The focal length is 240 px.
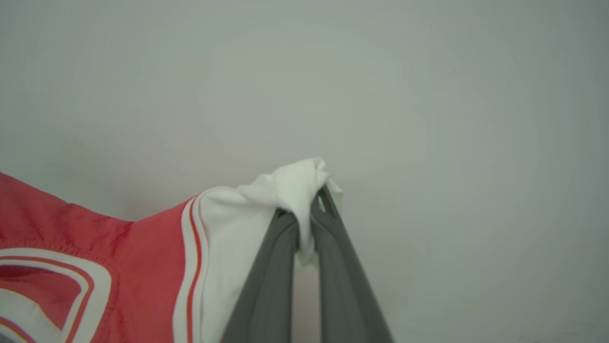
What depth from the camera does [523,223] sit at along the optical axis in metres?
0.27

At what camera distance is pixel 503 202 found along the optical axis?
0.27m

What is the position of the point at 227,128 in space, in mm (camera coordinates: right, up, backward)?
(-91, 48, -277)

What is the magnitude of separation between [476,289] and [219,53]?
44.4cm

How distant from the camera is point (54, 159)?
12.90 inches

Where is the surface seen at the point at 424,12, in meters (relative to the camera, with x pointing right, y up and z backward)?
(0.113, 0.146, -0.211)

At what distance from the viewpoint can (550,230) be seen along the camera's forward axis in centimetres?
27.1

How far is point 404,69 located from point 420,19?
1.78 inches

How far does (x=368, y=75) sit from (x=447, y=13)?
87mm

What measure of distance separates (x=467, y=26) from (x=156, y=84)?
1.088 ft

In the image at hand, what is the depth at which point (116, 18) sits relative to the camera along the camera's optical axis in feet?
0.81

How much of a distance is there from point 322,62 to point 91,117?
1.007ft

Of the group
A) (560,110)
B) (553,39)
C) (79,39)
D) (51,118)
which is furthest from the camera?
(51,118)

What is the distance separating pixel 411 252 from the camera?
0.30m

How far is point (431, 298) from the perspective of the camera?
32.2cm

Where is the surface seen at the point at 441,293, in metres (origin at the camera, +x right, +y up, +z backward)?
(0.194, -0.176, -0.317)

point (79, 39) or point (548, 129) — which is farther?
point (79, 39)

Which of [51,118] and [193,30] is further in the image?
[51,118]

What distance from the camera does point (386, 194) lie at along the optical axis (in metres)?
0.28

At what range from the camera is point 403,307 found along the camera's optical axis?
0.34 m

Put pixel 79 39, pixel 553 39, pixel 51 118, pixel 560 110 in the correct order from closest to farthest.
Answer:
pixel 553 39
pixel 560 110
pixel 79 39
pixel 51 118

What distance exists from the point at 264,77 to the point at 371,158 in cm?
15.0

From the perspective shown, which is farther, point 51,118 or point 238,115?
point 51,118
